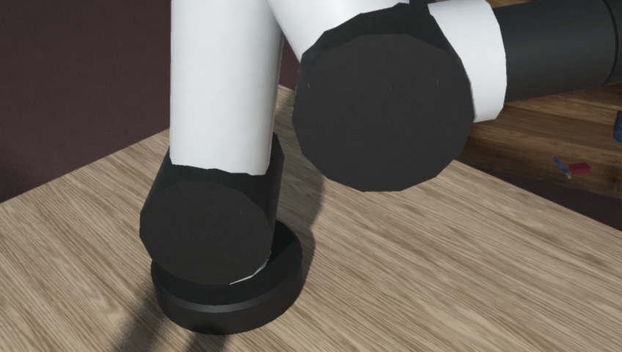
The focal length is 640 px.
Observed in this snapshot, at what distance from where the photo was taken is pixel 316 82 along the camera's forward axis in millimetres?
356

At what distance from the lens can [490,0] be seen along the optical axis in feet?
6.18

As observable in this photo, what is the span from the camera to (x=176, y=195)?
1.553ft

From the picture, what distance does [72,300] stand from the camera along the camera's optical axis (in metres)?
0.59

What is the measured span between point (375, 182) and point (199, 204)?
150 mm

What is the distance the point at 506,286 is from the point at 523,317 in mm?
38

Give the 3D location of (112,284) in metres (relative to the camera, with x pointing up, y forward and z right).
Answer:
(-0.103, 0.601, -0.187)

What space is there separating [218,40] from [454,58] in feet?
0.52

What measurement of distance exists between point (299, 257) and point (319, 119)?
0.23 metres

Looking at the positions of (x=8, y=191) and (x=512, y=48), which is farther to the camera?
(x=8, y=191)

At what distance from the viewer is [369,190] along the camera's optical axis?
1.299 ft

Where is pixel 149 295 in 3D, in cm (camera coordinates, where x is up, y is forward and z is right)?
(-11.0, 58.7, -14.9)

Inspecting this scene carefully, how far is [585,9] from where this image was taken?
0.39 meters

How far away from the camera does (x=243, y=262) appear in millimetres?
508

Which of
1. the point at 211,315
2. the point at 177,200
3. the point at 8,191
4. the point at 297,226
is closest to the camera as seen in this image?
the point at 177,200

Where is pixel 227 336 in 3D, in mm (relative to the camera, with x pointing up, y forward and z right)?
(-137, 543, -72)

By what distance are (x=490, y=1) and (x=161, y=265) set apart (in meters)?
1.63

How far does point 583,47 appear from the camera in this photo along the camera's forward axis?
0.39 metres

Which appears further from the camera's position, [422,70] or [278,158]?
[278,158]

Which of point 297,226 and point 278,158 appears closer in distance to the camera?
point 278,158

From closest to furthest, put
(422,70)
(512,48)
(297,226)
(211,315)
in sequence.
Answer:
(422,70) < (512,48) < (211,315) < (297,226)

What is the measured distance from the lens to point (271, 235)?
491 millimetres
